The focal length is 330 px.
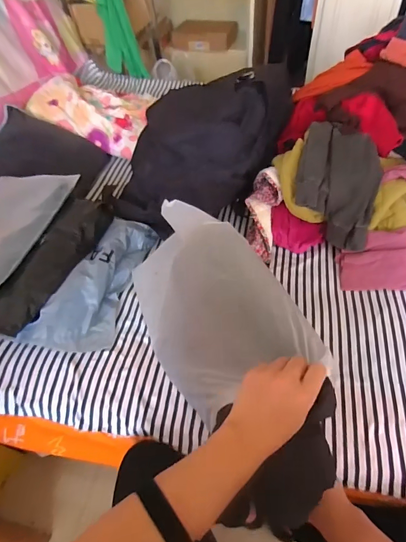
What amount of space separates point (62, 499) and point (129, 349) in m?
0.618

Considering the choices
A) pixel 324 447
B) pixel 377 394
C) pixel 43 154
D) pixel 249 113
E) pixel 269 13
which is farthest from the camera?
pixel 269 13

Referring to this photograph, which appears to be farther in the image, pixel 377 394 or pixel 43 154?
pixel 43 154

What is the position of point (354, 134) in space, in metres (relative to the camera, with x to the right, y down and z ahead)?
(0.391, -0.351, 0.841)

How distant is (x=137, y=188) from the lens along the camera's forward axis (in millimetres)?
943

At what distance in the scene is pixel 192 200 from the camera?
35.55 inches

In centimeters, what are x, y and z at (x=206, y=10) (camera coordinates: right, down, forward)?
(3.0, -169.3, 220.9)

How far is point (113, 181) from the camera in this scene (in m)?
1.163

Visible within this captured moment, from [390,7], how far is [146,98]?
4.148 feet

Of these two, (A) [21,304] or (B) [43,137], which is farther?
(B) [43,137]

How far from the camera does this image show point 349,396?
2.073ft

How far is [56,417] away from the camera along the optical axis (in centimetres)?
67.6

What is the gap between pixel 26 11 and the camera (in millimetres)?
1239

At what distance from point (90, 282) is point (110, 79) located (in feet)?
4.038

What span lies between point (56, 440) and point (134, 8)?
1.972m

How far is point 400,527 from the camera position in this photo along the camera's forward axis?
515mm

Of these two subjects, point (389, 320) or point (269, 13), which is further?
point (269, 13)

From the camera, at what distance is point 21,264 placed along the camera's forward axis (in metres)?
0.764

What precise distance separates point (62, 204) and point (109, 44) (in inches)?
40.59

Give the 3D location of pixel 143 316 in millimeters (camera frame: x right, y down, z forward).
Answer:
(-141, 112, 796)

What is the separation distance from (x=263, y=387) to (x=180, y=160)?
0.677 m

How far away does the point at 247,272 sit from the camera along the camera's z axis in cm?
60.0

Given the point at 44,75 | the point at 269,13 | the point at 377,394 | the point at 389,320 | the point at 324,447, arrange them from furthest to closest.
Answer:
the point at 269,13
the point at 44,75
the point at 389,320
the point at 377,394
the point at 324,447
